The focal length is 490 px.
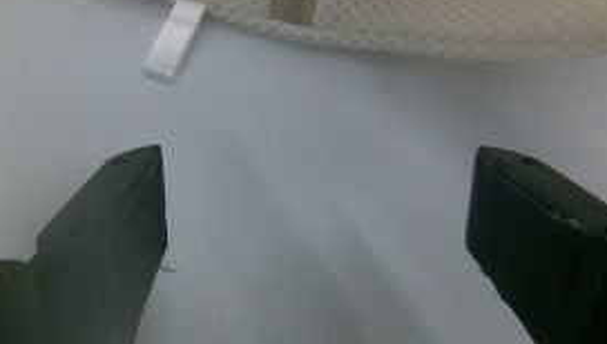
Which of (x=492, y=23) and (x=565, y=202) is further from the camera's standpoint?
(x=492, y=23)

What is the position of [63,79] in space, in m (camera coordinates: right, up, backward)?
(-0.081, 0.031, -0.157)

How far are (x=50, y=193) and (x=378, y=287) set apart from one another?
0.100 m

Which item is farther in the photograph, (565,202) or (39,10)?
(39,10)

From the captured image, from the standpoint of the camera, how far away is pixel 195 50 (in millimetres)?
170

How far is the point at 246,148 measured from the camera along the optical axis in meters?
0.156

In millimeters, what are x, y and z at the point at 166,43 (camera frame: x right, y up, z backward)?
(-48, 45, -165)

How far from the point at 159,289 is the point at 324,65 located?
0.094m

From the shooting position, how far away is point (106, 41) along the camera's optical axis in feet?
0.545

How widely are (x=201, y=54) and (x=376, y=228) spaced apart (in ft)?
0.279

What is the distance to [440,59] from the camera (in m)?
0.180

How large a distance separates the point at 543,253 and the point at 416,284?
0.067m

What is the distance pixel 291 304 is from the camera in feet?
0.448

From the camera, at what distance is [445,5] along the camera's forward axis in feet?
0.537

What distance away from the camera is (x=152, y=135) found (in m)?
0.154

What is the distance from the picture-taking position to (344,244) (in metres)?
0.146

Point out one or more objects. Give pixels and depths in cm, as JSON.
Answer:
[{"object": "blank white tag", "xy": [175, 39], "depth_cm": 16.6}]
